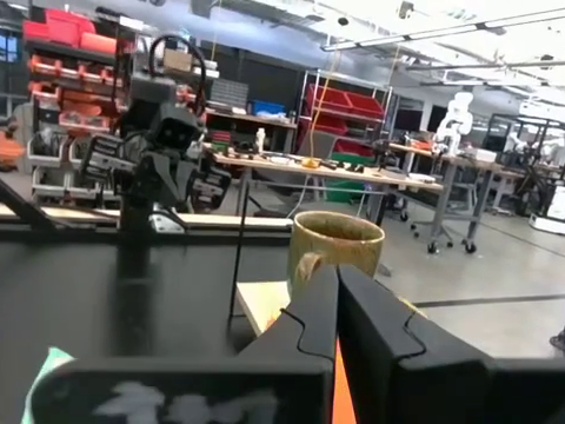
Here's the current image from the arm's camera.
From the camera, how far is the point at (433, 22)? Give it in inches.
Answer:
169.7 in
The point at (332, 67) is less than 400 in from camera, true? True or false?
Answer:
true
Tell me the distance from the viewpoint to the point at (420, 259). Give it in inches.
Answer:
127.6 in
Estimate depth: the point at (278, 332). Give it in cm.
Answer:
6.5 cm
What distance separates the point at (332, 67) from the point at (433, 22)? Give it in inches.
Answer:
49.7 in
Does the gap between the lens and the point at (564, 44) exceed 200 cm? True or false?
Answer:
true
